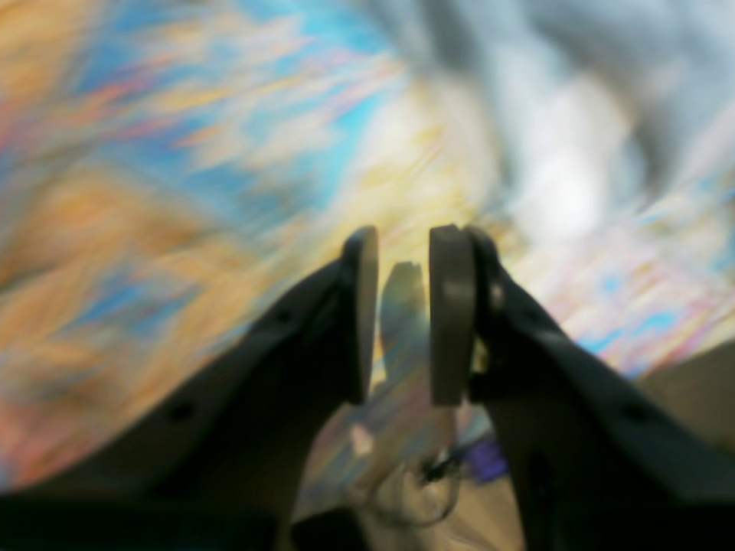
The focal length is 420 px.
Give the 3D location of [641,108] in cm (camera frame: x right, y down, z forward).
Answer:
(12.5, -7.6, 17.5)

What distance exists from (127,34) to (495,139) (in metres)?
0.131

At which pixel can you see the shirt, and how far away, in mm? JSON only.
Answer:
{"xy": [610, 99], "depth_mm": 173}

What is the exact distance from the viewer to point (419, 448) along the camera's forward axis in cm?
16.3

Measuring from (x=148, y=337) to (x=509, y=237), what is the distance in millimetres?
137

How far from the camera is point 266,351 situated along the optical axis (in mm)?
78

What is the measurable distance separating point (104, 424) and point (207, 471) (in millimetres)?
112

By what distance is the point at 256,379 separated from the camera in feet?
0.234

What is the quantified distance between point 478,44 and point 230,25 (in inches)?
3.60

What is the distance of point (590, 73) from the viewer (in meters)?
0.170

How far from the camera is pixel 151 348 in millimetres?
148

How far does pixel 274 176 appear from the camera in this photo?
15.1cm

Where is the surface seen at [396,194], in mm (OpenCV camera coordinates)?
(11, -31, 158)

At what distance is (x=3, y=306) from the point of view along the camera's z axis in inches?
5.56

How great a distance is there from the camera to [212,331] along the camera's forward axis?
0.150 meters
